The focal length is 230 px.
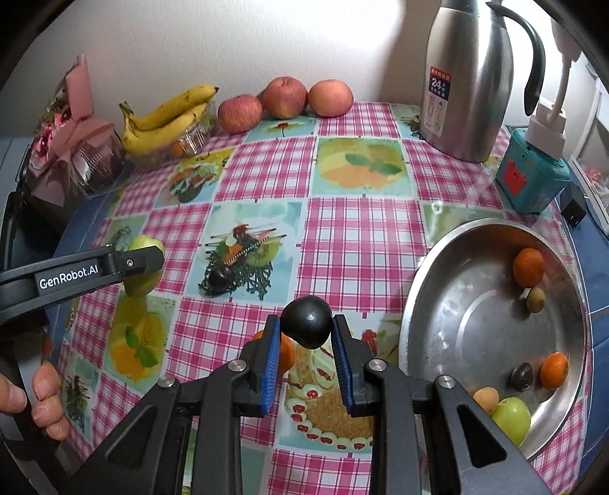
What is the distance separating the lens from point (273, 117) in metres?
0.367

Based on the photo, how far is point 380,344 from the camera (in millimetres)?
174

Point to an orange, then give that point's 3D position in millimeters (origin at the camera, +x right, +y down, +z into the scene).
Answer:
(286,354), at (-13, 69, 165)

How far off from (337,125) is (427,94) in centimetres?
14.9

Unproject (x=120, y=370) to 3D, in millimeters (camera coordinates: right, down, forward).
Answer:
(-222, 131, 194)

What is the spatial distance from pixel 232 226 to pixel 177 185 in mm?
152

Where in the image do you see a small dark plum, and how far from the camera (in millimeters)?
(307, 322), 115 millimeters

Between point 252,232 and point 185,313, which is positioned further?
point 252,232

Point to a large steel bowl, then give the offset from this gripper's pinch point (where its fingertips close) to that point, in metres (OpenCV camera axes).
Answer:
(449,305), offset (0.127, 0.002, 0.044)

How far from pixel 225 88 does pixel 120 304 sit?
16.51 inches

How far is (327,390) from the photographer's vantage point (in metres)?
0.164

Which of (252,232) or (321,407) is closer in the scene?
(321,407)

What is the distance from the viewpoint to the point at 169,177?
333 millimetres

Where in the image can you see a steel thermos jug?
(468, 76)

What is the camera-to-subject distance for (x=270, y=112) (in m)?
0.344

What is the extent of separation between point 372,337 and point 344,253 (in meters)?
0.081

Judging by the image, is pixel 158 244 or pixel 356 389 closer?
pixel 356 389

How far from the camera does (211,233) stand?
258mm

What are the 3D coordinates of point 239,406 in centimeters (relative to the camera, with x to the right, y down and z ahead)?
(-2.0, 4.6, 6.2)

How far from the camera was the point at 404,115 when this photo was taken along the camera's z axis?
31.6 cm

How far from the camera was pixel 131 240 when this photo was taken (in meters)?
0.287
